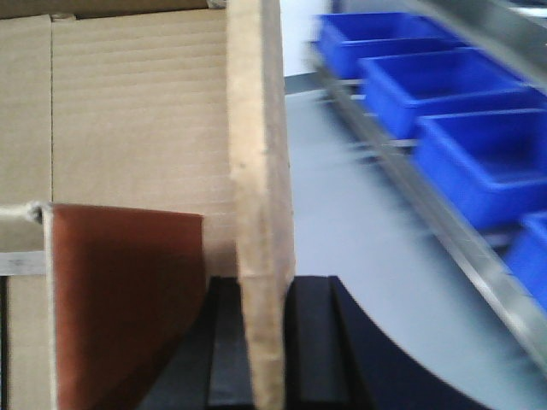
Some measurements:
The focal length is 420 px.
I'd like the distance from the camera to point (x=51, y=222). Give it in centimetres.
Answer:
10.7 cm.
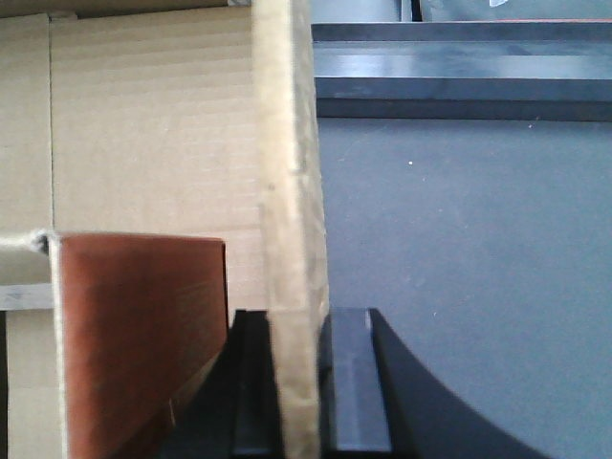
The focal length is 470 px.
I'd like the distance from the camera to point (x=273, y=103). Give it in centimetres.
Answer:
7.4 cm.
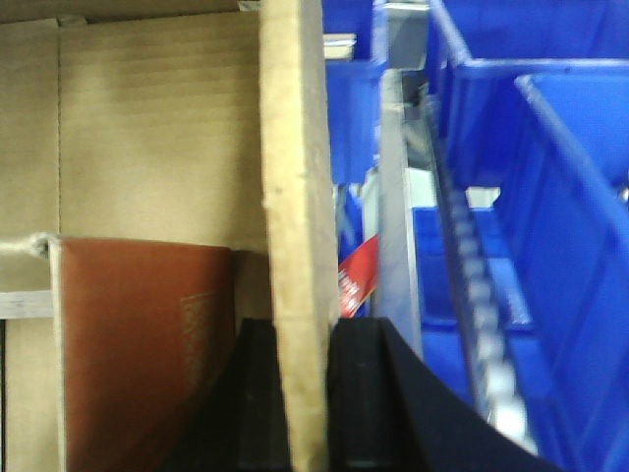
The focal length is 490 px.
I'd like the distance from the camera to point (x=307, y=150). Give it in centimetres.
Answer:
8.0 cm.
